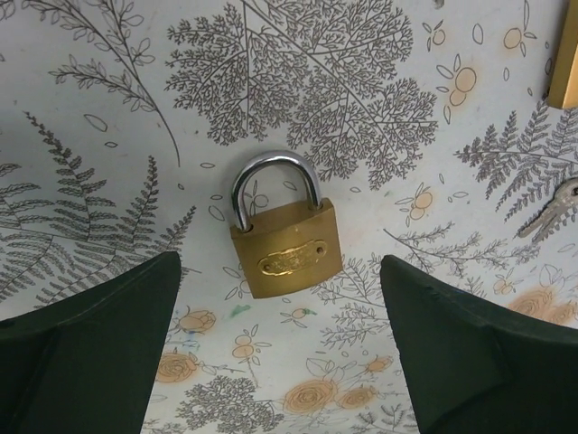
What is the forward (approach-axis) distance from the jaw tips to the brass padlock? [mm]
10 millimetres.
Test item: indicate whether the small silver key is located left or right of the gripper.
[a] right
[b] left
[a]
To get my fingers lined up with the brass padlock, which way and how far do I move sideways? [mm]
4 millimetres right.
